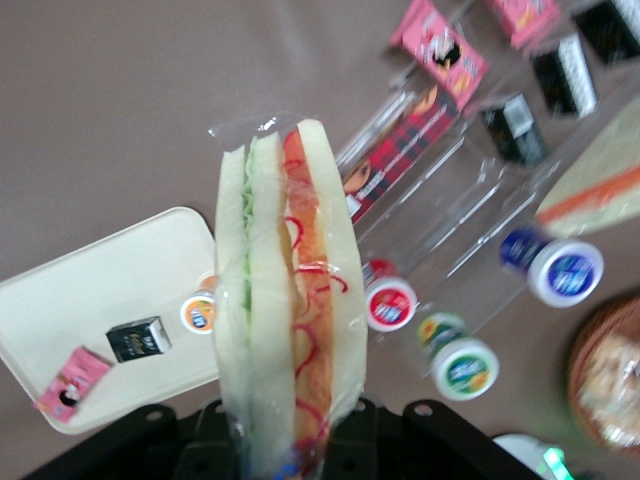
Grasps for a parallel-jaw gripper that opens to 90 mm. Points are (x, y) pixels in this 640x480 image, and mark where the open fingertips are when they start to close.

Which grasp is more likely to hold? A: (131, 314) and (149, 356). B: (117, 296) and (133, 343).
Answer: A

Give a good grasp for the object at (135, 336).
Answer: [[130, 312], [148, 358]]

